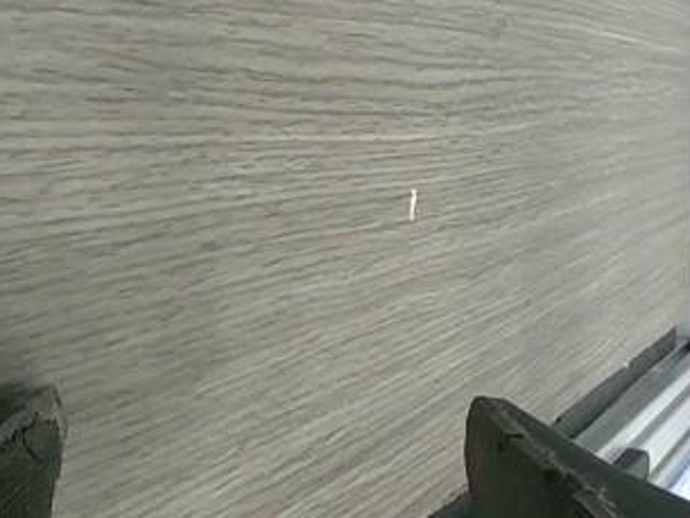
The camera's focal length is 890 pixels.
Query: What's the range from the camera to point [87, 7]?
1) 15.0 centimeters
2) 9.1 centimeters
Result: 1) 15.0 centimeters
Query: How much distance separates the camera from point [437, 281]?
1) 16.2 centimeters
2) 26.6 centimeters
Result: 2) 26.6 centimeters
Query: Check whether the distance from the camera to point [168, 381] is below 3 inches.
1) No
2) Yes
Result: 1) No
